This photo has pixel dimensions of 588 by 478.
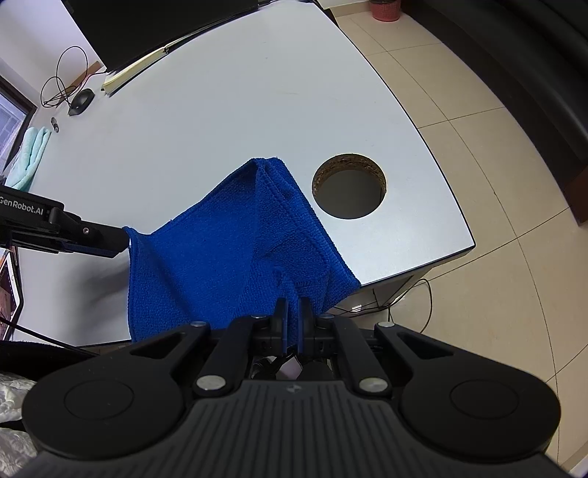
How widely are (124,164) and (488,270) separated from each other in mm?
1102

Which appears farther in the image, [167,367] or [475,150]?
[475,150]

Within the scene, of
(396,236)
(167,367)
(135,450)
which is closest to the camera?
(135,450)

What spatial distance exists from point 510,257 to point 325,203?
39.80 inches

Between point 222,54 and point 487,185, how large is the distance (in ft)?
3.531

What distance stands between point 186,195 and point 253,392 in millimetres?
239

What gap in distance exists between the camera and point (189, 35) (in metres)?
0.377

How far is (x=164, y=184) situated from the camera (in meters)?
0.272

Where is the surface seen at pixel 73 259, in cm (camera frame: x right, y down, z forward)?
(-29.2, 2.9, 28.5)

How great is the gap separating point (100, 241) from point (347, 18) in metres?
2.068

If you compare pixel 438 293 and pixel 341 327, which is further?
pixel 438 293

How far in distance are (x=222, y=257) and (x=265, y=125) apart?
14.2 cm

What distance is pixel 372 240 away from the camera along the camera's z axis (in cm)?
19.8

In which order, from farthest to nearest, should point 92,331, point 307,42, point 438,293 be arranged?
1. point 438,293
2. point 307,42
3. point 92,331

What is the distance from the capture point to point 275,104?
0.875 feet

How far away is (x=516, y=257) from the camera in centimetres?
80.1

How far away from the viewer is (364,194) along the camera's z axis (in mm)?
214

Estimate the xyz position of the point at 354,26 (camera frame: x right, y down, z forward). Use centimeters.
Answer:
(42.2, -139.8, 139.4)

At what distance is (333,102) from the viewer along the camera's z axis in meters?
0.249

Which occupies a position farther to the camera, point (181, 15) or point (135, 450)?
point (181, 15)

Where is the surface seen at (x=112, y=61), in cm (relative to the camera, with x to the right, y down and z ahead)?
(-33.9, -33.7, 36.1)

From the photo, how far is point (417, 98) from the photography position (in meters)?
1.110

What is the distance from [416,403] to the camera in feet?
0.151
